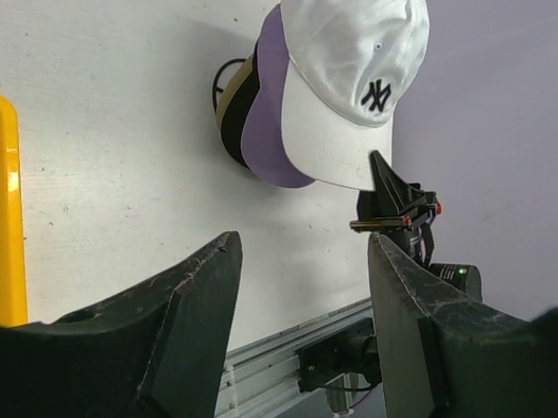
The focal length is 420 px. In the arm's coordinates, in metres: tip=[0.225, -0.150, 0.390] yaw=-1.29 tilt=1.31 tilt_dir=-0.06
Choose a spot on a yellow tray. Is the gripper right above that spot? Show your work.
Yellow tray: pixel (6, 303)
Going straight down, the gripper lands at: (21, 276)
Gap right in the picture ≈ -0.005 m
Gap up in the picture ≈ -0.021 m
Picture right, in the arm's axes = (cos(yaw), sin(yaw)) = (cos(-1.29), sin(-1.29)) = (0.277, -0.961)
Picture up, in the arm's axes = (-sin(yaw), cos(yaw)) = (0.961, 0.277)
Move = gap right × picture right + gap up × picture up = -0.005 × (0.277, -0.961) + (-0.021) × (0.961, 0.277) = (-0.022, -0.001) m
Goal = tip + move = (0.225, -0.150) + (-0.022, -0.001) = (0.203, -0.151) m
Length of the move = √((-0.022)² + (-0.001)²) = 0.022 m
Lined up (within 0.02 m)? 0.022 ≥ 0.02, so no
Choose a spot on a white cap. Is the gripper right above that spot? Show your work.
White cap: pixel (353, 12)
Going straight down, the gripper lands at: (21, 276)
Gap right in the picture ≈ 0.190 m
Gap up in the picture ≈ 0.269 m
Picture right, in the arm's axes = (cos(yaw), sin(yaw)) = (cos(-1.29), sin(-1.29)) = (0.277, -0.961)
Picture up, in the arm's axes = (-sin(yaw), cos(yaw)) = (0.961, 0.277)
Move = gap right × picture right + gap up × picture up = 0.190 × (0.277, -0.961) + 0.269 × (0.961, 0.277) = (0.311, -0.108) m
Goal = tip + move = (0.225, -0.150) + (0.311, -0.108) = (0.536, -0.258) m
Length of the move = √(0.311² + (-0.108)²) = 0.329 m
Lined up (within 0.02 m)? 0.329 ≥ 0.02, so no
